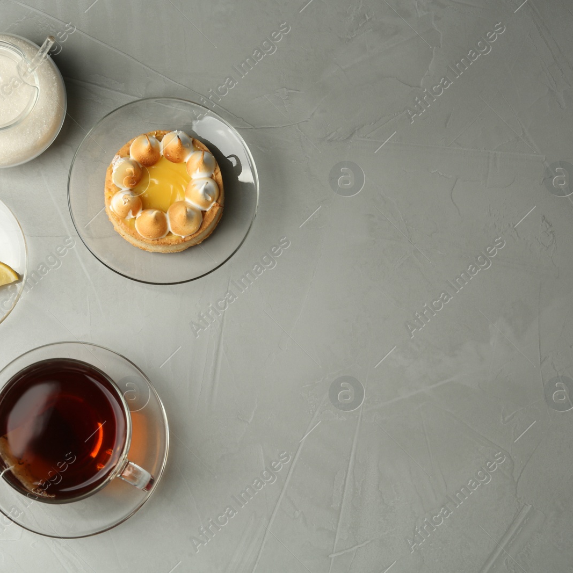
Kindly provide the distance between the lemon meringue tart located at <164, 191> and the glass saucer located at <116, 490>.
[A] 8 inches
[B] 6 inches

[A]

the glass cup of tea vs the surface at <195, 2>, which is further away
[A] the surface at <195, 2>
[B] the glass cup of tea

[A]

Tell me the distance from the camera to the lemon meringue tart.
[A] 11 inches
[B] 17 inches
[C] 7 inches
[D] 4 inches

[B]

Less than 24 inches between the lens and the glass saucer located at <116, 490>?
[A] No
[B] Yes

[B]

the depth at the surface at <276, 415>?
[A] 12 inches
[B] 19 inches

[B]

